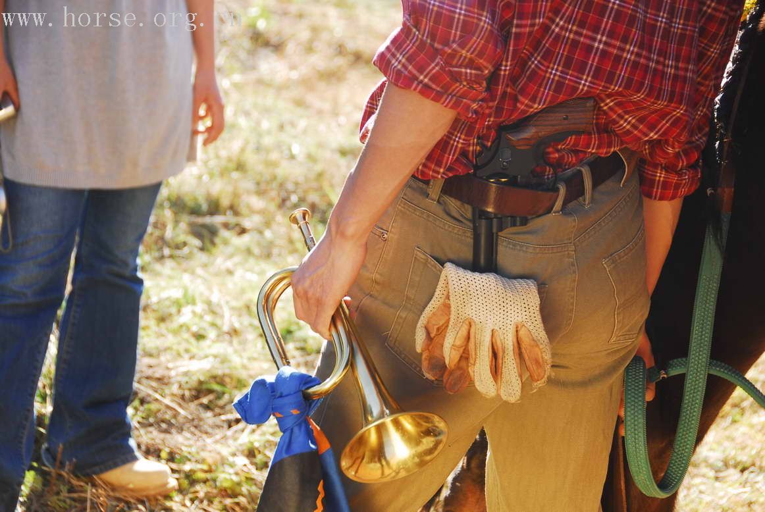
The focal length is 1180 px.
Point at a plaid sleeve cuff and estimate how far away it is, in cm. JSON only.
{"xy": [432, 72], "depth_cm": 138.7}
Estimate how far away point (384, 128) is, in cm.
142.5
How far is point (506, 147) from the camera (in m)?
1.530
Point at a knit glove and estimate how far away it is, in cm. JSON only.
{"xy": [483, 333], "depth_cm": 152.6}
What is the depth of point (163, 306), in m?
3.173
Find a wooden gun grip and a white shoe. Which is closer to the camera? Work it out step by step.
Wooden gun grip: at (553, 122), depth ≈ 151.6 cm
White shoe: at (140, 478), depth ≈ 235.6 cm
Comparison: 151.6 < 235.6
Closer to the camera: wooden gun grip
